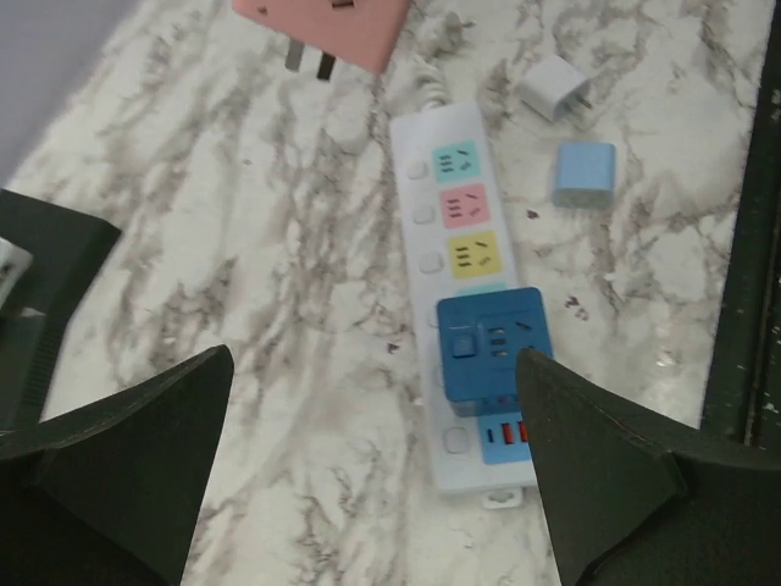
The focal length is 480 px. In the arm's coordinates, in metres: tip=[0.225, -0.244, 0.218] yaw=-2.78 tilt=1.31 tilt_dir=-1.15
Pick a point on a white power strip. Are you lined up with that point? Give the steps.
White power strip: at (443, 167)
Spot straight below the gripper: (445, 440)
Offset right in the image ≈ 0.009 m
Offset up in the image ≈ 0.207 m
Image right, in the arm's axes = (cos(yaw), sin(yaw)) = (cos(-2.78), sin(-2.78)) = (-0.935, -0.354)
Image up, in the arm's axes = (-sin(yaw), cos(yaw)) = (0.354, -0.935)
Move = offset right · image right + offset up · image up = 0.009 · (-0.935, -0.354) + 0.207 · (0.354, -0.935) = (0.065, -0.197) m
New position = tip + move = (0.225, -0.244) + (0.065, -0.197) = (0.290, -0.441) m
Distance to move = √(0.065² + (-0.197)²) = 0.207 m
Lined up (within 0.02 m)? 0.207 ≥ 0.02, so no
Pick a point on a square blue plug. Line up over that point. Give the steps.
Square blue plug: at (486, 329)
Spot straight below the gripper: (445, 440)
Offset right in the image ≈ 0.033 m
Offset up in the image ≈ 0.050 m
Image right, in the arm's axes = (cos(yaw), sin(yaw)) = (cos(-2.78), sin(-2.78)) = (-0.935, -0.354)
Image up, in the arm's axes = (-sin(yaw), cos(yaw)) = (0.354, -0.935)
Move = offset right · image right + offset up · image up = 0.033 · (-0.935, -0.354) + 0.050 · (0.354, -0.935) = (-0.013, -0.058) m
New position = tip + move = (0.225, -0.244) + (-0.013, -0.058) = (0.212, -0.302) m
Distance to move = √((-0.013)² + (-0.058)²) = 0.059 m
Lined up already (within 0.02 m)? 0.059 ≥ 0.02, so no
